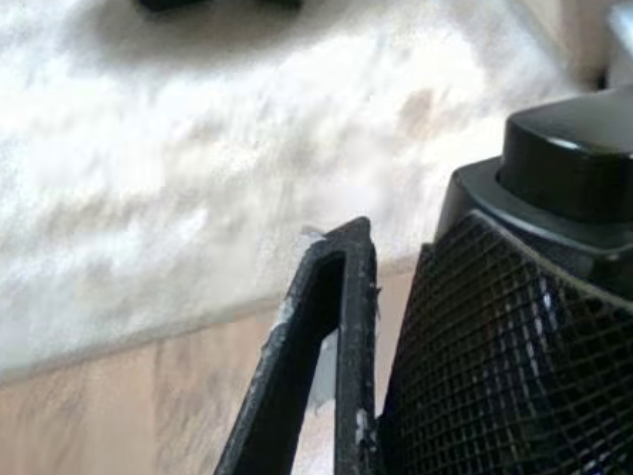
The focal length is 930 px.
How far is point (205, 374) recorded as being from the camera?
1619 millimetres

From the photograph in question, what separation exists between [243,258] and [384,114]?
0.545 meters

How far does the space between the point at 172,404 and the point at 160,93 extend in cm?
112.3

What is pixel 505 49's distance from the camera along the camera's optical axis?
2.265 metres

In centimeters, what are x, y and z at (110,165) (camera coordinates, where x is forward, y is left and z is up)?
(225.5, 48.3, 16.6)

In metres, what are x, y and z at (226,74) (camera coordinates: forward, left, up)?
(2.475, 0.227, 0.421)

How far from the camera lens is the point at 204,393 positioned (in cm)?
158.2

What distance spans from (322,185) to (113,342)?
0.562m

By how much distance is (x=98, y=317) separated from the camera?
5.957 ft

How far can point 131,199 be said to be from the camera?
6.948ft

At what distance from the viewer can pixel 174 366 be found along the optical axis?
165.3 centimetres

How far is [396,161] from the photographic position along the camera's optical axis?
2.025 metres

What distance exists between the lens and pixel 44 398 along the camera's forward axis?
65.65 inches

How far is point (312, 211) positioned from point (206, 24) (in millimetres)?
997

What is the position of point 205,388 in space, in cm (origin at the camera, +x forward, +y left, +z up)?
(158.6, 18.7, -26.1)

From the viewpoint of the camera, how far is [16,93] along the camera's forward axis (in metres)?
2.640
